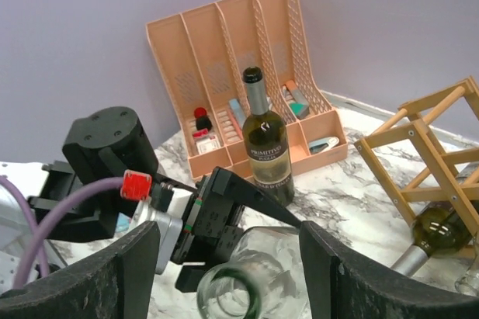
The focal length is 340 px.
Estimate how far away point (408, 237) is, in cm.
58.0
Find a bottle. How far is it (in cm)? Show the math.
Location: (264, 126)
Endpoints: (244, 139), (286, 134)
Size in pixels = √((286 - 244)² + (139 - 134)²) = 42 px
Actual size ≈ 7.0 cm
Depth = focal length · actual size / size in pixels = 340 · 7.0 / 42 = 56.7 cm
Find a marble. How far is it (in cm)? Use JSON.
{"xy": [342, 200], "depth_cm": 66.0}
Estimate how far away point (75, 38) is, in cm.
67.6
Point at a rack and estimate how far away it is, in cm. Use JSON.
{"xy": [214, 39], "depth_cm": 78.7}
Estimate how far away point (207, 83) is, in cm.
85.4
